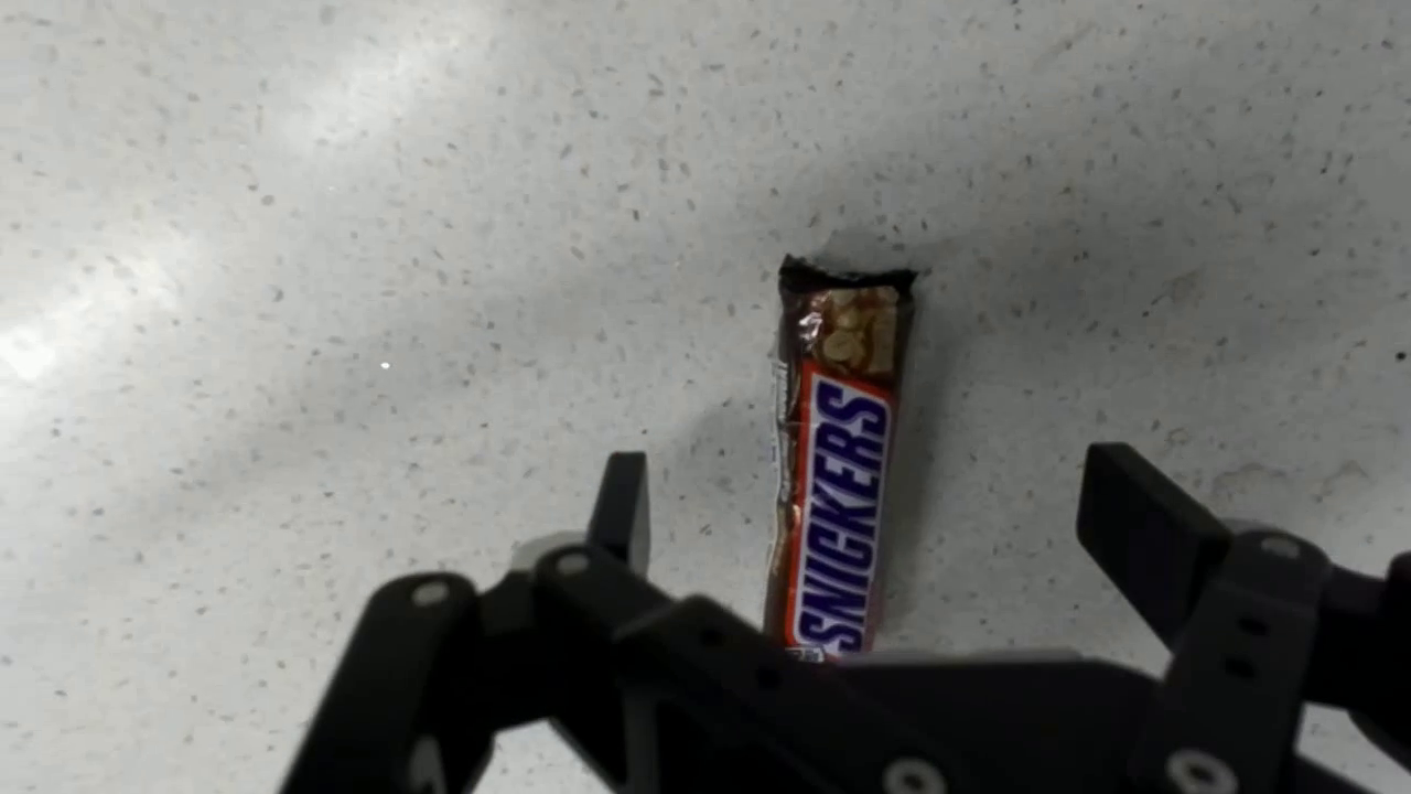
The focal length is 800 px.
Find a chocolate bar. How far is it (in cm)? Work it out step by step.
Position in the image: (844, 321)
Edges: (776, 457), (886, 463)
Size in the image = √((886 − 776)² + (463 − 457)²) = 110 px
Actual size ≈ 2.8 cm
Depth = focal length × actual size / size in the image = 800 × 2.8 / 110 = 20.4 cm
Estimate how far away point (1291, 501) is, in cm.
23.3
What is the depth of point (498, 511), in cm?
22.4
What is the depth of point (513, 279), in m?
0.21
